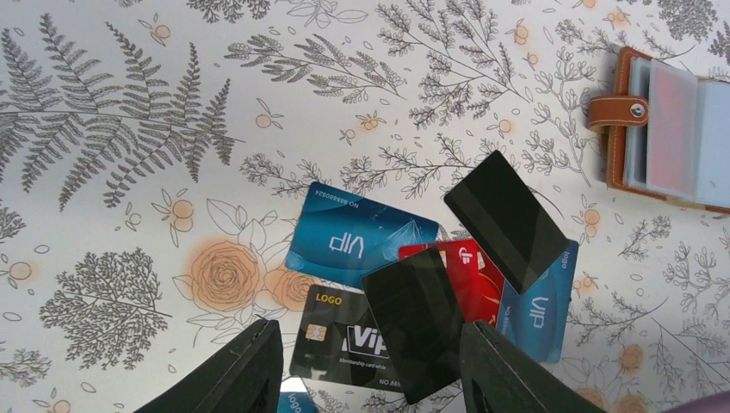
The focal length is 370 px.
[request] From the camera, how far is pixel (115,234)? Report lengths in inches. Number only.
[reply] 7.8
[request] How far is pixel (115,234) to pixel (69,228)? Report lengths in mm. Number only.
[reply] 22
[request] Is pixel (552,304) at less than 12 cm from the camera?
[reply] no
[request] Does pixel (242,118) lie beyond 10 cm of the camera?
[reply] yes
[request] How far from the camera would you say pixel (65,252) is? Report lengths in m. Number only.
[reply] 0.191
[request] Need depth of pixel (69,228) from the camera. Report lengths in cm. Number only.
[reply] 19.2
